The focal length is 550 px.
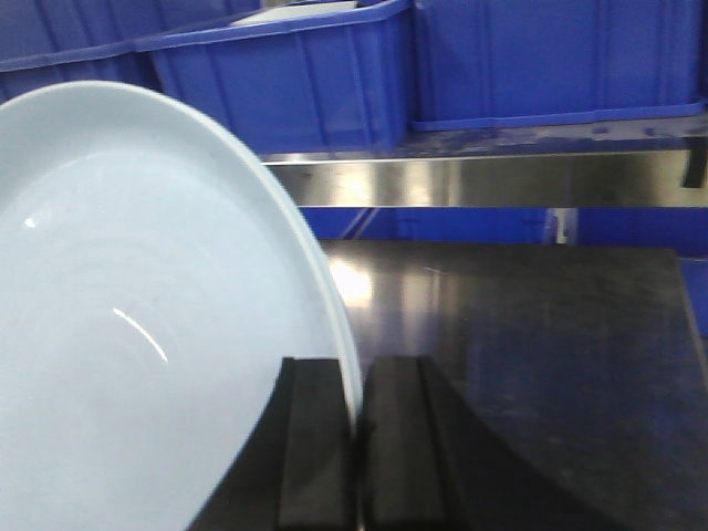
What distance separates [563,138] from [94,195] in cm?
54.8

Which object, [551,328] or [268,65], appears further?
[268,65]

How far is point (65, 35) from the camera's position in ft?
2.49

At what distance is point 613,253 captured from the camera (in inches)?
22.00

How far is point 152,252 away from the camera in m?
0.16

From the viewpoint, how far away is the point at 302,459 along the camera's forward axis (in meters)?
0.08

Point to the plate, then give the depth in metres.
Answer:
(111, 332), 0.163 metres

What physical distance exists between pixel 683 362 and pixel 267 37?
55.3cm

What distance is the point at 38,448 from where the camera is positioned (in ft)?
0.55

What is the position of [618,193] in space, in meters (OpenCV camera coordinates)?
(0.261, -0.053, 0.543)

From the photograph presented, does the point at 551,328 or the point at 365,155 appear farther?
the point at 365,155

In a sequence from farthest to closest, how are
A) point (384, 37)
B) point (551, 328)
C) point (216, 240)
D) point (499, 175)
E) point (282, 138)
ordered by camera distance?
1. point (282, 138)
2. point (384, 37)
3. point (499, 175)
4. point (551, 328)
5. point (216, 240)

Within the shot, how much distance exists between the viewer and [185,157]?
0.15 m

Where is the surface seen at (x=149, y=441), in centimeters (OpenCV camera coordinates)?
(-5.7, 5.5, 15.6)

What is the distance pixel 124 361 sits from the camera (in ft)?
0.53

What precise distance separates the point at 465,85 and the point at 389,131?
0.12m

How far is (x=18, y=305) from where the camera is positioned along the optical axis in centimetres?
17.5

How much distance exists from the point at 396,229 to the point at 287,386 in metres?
1.25
